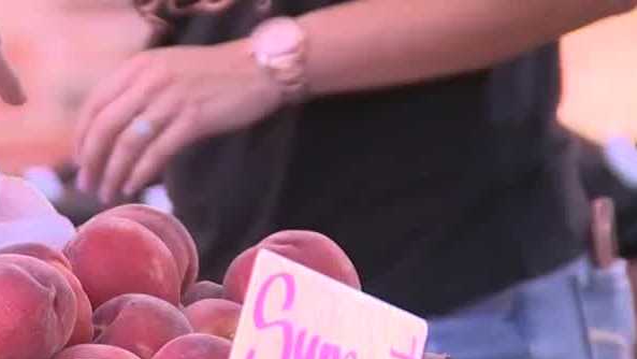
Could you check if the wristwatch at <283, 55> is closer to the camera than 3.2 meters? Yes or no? yes
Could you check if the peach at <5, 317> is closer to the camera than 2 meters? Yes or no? yes
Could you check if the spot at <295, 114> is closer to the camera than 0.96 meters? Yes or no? no
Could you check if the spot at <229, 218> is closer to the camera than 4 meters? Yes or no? yes
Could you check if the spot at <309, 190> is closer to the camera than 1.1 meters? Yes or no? no
